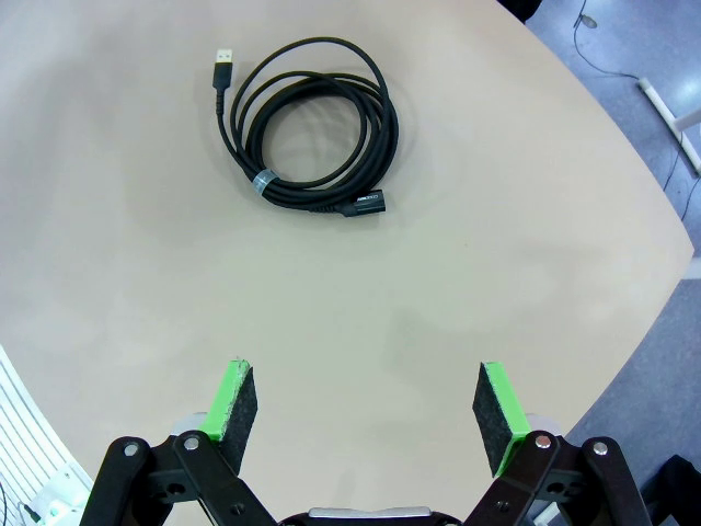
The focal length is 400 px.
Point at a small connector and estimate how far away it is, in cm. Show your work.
Pixel: (370, 203)
Edges: (337, 211), (384, 199)
Size in pixels = sqrt((384 - 337)^2 + (211 - 199)^2) = 49 px
Physical size: about 3.5 cm
Distance = focal length * physical size / size in pixels = 400 * 3.5 / 49 = 28.6 cm
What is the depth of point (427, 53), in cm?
30.6
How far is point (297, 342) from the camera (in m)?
0.292
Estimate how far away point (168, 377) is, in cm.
28.8
